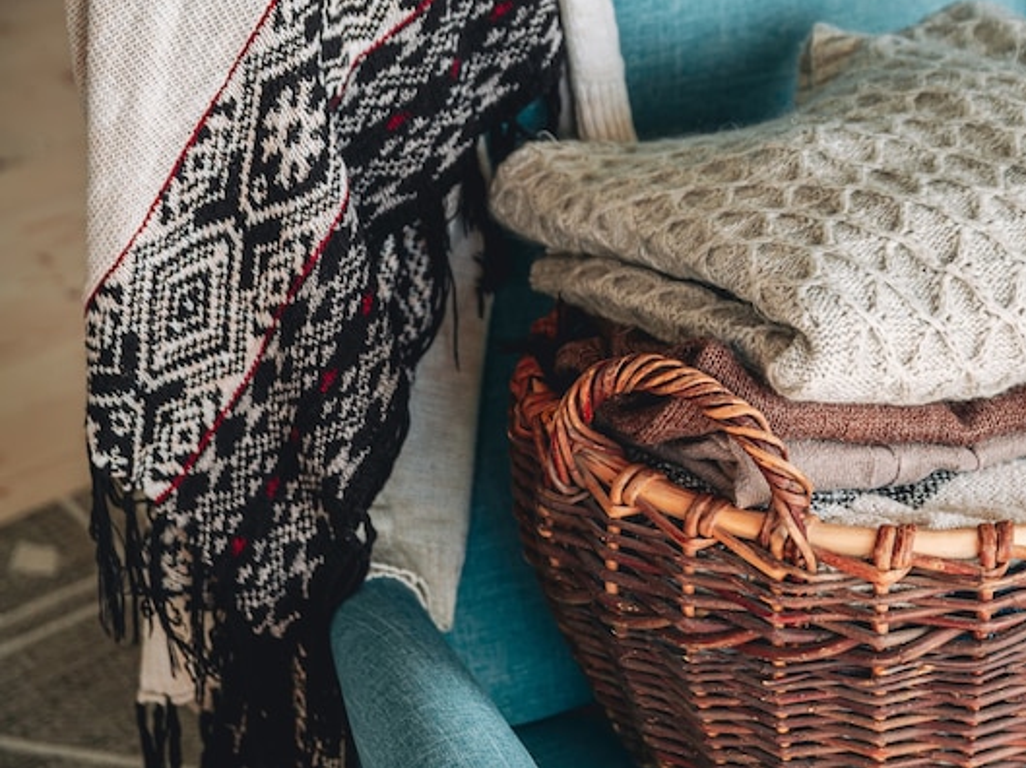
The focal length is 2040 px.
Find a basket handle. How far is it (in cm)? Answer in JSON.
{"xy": [712, 408], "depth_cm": 104.5}
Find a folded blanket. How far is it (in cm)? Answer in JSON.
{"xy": [902, 458], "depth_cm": 110.5}
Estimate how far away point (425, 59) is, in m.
1.246
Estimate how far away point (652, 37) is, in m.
1.389
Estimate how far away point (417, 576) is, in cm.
134.3
